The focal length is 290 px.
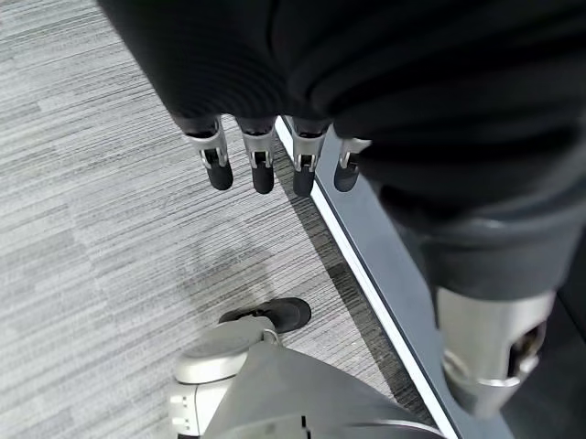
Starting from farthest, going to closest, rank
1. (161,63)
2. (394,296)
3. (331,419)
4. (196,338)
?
(196,338), (394,296), (331,419), (161,63)

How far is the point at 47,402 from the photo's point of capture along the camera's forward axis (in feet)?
1.726

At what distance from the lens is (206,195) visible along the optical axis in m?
0.653

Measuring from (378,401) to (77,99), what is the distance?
86.2 centimetres

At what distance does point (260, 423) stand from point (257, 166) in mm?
138

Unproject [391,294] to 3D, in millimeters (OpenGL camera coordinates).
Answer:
(161, -103, -500)

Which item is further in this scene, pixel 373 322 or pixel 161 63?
pixel 373 322

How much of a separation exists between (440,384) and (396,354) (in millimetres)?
88

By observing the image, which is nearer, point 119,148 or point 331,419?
point 331,419

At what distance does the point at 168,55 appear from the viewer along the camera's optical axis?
6.6 cm

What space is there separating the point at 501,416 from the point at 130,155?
0.896 meters

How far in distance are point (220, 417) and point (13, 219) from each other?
71.9 cm

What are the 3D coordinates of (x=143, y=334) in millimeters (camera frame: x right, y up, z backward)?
(-312, -197, -573)

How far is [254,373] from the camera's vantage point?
173mm

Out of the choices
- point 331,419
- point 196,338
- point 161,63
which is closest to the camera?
point 161,63

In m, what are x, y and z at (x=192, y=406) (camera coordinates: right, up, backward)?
(-0.084, -0.135, -0.226)

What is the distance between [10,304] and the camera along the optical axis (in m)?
0.551

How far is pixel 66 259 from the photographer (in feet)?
1.911

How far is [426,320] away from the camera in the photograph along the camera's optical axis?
19.74 inches

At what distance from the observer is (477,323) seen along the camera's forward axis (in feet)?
0.254

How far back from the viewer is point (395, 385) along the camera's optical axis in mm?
624

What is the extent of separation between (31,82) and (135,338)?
2.098ft

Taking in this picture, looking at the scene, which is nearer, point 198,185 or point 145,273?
point 145,273
